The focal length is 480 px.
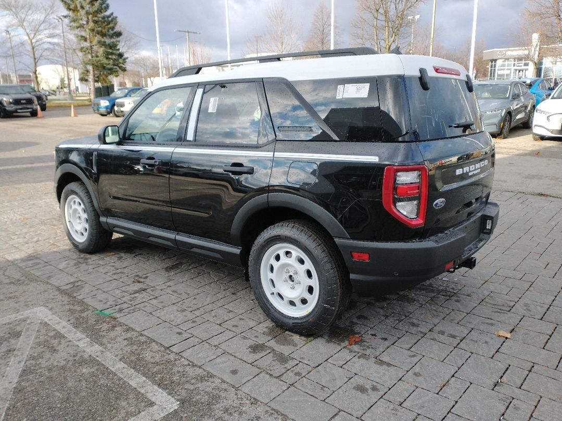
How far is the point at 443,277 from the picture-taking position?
14.8 ft

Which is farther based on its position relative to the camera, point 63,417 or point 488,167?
point 488,167

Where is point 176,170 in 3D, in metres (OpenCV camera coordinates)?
(-0.88, -0.34, 4.02)

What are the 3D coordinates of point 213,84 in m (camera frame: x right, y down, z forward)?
(-0.56, -1.04, 3.93)

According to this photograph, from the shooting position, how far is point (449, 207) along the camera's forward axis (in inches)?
125

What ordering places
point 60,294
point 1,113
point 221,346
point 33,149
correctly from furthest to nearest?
1. point 1,113
2. point 33,149
3. point 60,294
4. point 221,346

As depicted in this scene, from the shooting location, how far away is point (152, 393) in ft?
9.18

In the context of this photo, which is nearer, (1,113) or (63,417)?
(63,417)

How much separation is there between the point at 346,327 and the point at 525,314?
1.43 meters

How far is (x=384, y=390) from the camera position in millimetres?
2816

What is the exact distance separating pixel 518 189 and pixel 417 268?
5972 millimetres

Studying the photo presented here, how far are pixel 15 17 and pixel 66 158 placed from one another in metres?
59.4

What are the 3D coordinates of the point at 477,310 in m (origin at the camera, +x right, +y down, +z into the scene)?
(1.59, 0.80, 3.84)

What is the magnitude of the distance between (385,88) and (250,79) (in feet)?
3.73

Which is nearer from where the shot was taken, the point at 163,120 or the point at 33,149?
the point at 163,120

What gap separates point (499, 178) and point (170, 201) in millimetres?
7043

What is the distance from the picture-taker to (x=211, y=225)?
389 cm

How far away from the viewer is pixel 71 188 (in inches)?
206

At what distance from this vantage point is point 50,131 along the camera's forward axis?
1934cm

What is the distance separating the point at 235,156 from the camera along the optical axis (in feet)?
11.8

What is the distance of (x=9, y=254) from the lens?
17.3ft

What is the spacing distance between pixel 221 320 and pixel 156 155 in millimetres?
1564

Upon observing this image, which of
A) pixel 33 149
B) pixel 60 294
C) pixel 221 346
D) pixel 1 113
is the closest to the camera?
pixel 221 346
